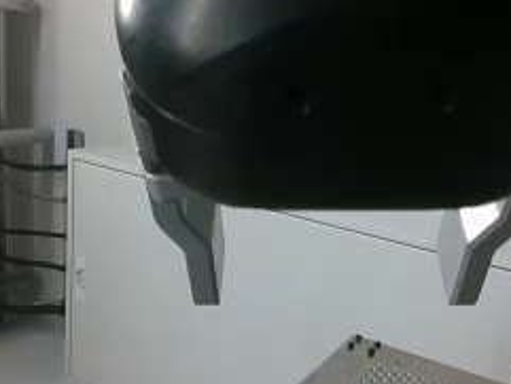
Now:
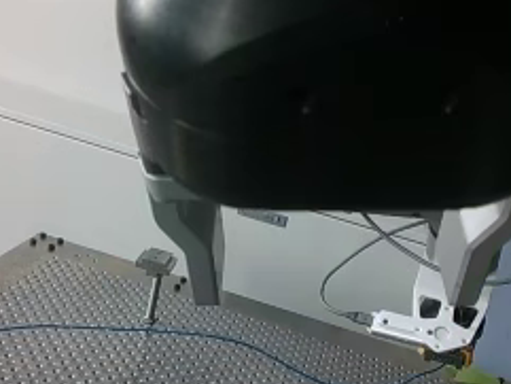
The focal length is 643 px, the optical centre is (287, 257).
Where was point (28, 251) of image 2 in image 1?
[349, 356]
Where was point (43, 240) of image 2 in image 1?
[360, 343]
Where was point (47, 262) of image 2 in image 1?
[372, 369]
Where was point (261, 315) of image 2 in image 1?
out of view
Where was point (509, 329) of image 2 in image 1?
out of view
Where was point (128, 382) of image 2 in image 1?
out of view
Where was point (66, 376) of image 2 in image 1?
out of view
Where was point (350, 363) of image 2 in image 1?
out of view
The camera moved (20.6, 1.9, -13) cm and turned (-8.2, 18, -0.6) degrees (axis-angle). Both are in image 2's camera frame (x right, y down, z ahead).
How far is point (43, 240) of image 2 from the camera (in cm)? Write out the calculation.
In image 1: (360, 343)
Lens distortion: small
With the camera's turn undone = (360, 343) rotated by (8.2, -18, 0.6) degrees = (155, 250)
Disparity in x = 155 − 43 = 112 px
Pixels from centre = 155 − 287 = -132 px
Depth = (focal length × move right − pixels from centre × move ahead) / disparity = (643 × 20.6 − (-132) × (-13)) / 112 = (13245.8 − 1716) / 112 = 11529.8 / 112 = 102.9 cm
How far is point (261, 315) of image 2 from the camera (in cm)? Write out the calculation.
In image 1: out of view, so can't triangulate
Depth by eye ≈ 101.1 cm
